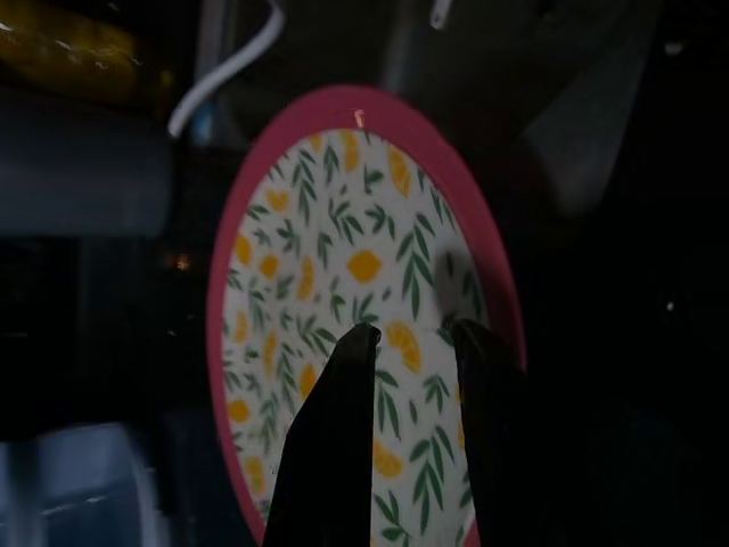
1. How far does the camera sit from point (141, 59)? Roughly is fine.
about 433 mm
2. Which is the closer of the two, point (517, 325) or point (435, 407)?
point (517, 325)
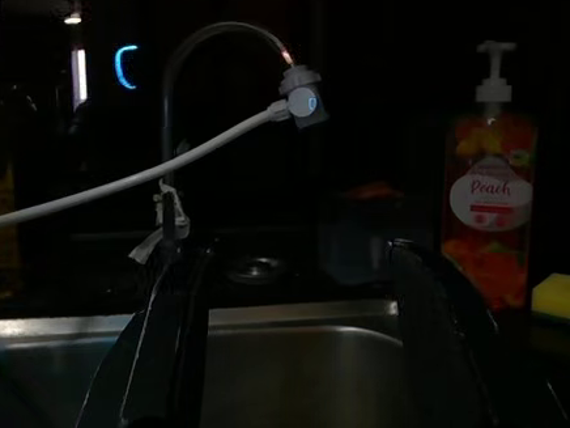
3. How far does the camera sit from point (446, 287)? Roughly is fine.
about 86 mm
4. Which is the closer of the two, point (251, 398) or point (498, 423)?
point (498, 423)
